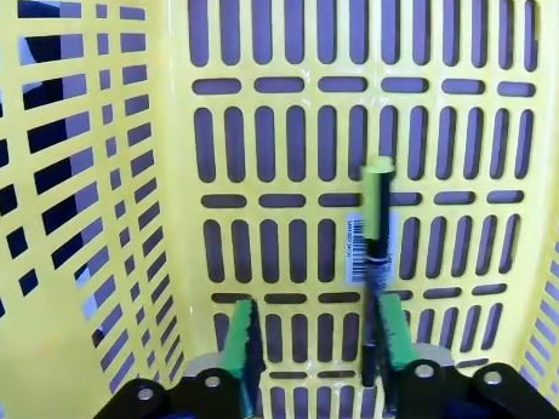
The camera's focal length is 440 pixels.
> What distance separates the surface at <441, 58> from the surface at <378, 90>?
3.2 centimetres
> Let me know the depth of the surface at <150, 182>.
18.1 centimetres
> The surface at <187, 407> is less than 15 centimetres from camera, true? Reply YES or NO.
YES
